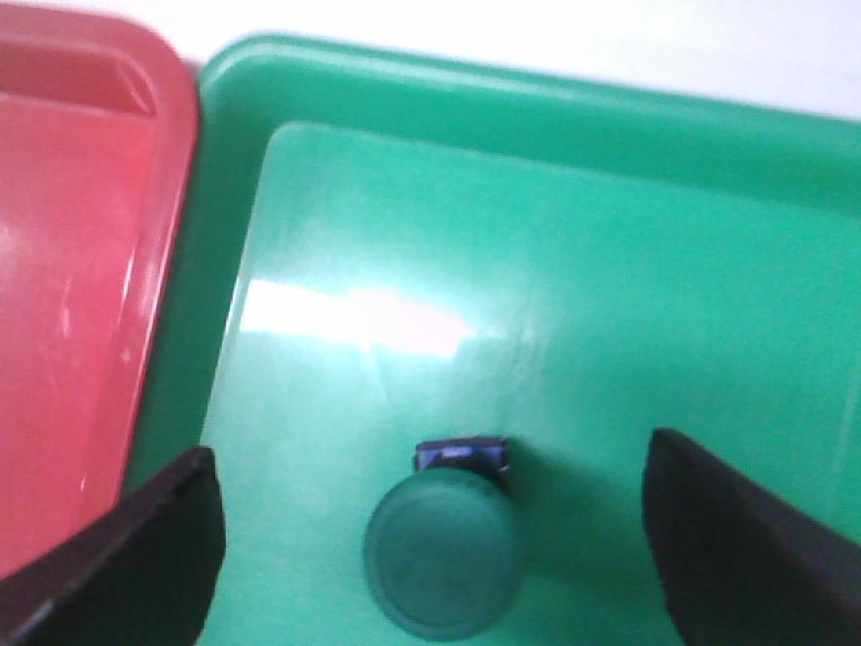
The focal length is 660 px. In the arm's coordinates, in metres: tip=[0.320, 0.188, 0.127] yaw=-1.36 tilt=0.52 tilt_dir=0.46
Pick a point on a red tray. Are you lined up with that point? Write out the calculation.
Red tray: at (97, 97)
Where the gripper would land: (465, 467)
Gap right in the picture ~ -0.138 m
Gap up in the picture ~ 0.130 m
Picture right, in the arm's axes = (cos(yaw), sin(yaw)) = (cos(-1.36), sin(-1.36)) = (0.209, -0.978)
Picture up, in the arm's axes = (-sin(yaw), cos(yaw)) = (0.978, 0.209)
Move = gap right * picture right + gap up * picture up = -0.138 * (0.209, -0.978) + 0.130 * (0.978, 0.209) = (0.098, 0.162) m
Goal = tip + move = (0.320, 0.188) + (0.098, 0.162) = (0.418, 0.350) m
Length of the move = sqrt(0.098**2 + 0.162**2) = 0.189 m
Lined up (within 0.02 m)? 0.189 >= 0.02, so no
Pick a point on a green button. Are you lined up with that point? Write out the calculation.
Green button: at (444, 555)
Where the gripper would land: (465, 467)
Gap right in the picture ~ -0.005 m
Gap up in the picture ~ -0.018 m
Picture right, in the arm's axes = (cos(yaw), sin(yaw)) = (cos(-1.36), sin(-1.36)) = (0.209, -0.978)
Picture up, in the arm's axes = (-sin(yaw), cos(yaw)) = (0.978, 0.209)
Move = gap right * picture right + gap up * picture up = -0.005 * (0.209, -0.978) + (-0.018) * (0.978, 0.209) = (-0.019, 0.001) m
Goal = tip + move = (0.320, 0.188) + (-0.019, 0.001) = (0.301, 0.189) m
Length of the move = sqrt((-0.019)**2 + 0.001**2) = 0.019 m
Lined up (within 0.02 m)? 0.019 < 0.02, so yes
